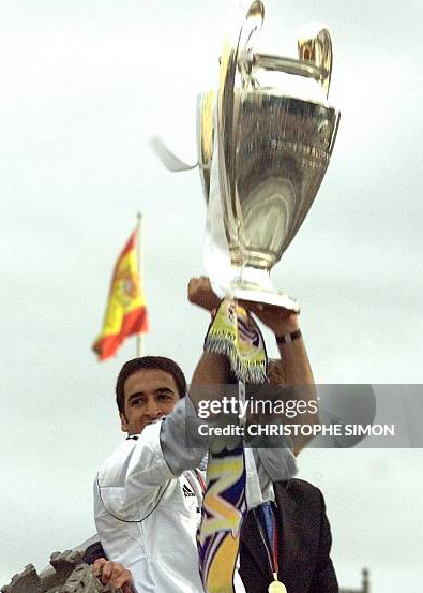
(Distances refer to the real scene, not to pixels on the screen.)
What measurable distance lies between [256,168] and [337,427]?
1.06 metres

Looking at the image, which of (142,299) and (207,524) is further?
(142,299)

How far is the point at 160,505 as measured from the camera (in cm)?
1230

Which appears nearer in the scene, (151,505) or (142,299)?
(151,505)

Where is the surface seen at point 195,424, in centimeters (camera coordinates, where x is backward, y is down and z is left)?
(-1138, 39, 5)

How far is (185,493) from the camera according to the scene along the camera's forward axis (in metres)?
12.5

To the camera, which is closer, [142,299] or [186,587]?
[186,587]

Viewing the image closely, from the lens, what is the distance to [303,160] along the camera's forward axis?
11715 mm

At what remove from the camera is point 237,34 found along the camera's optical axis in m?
11.5

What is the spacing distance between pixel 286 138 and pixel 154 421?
1.34 m

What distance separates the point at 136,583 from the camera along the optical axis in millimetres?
12213

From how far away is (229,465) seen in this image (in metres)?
11.5

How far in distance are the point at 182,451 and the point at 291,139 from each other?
1.03 meters

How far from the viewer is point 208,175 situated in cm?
1194

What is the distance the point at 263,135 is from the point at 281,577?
1.42 m

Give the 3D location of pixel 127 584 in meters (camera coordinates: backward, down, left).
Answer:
(-12.20, 0.94, 0.27)

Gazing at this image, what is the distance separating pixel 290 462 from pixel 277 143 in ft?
3.74

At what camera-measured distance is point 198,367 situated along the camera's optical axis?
1140 cm

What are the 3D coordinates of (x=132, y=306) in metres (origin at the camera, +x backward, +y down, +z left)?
(-33.75, 0.09, 0.72)

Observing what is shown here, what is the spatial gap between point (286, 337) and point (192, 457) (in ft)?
1.62

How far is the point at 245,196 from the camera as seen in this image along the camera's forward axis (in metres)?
11.7
